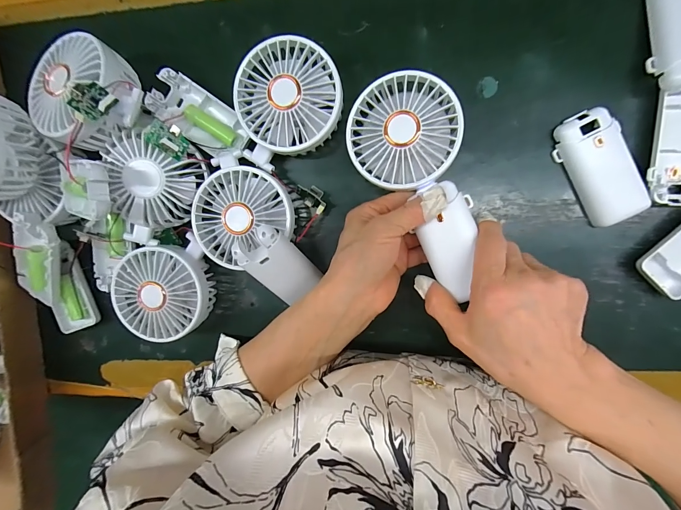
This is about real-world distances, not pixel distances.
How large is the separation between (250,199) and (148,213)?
3.62 inches

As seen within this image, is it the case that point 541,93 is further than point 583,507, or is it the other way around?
point 541,93

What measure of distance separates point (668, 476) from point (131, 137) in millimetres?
439

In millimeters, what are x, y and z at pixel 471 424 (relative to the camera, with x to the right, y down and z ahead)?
(83, 107, 203)

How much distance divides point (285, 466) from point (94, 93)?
286mm

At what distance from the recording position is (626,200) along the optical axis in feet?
0.857

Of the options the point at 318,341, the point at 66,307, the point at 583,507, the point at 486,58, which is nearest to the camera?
the point at 583,507

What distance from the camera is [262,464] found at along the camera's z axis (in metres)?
0.171

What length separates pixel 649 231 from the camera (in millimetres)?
275

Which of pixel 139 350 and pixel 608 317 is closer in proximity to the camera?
pixel 608 317

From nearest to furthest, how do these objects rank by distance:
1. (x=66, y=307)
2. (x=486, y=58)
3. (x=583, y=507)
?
1. (x=583, y=507)
2. (x=486, y=58)
3. (x=66, y=307)

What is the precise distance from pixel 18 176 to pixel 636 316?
53.5cm

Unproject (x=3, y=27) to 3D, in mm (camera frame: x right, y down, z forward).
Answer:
(-344, -232, 328)

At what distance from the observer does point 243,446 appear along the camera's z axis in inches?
6.82

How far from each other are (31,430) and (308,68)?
45.7 cm

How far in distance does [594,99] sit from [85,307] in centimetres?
51.0

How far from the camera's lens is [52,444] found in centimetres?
35.2

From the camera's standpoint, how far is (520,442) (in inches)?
7.22

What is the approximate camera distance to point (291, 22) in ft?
0.947

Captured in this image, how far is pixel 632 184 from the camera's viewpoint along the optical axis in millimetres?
260

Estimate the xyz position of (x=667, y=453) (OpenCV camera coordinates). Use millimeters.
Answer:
(193, 117, 189)

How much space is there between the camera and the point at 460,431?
20.0 cm

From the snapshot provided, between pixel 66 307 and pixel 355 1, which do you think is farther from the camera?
pixel 66 307
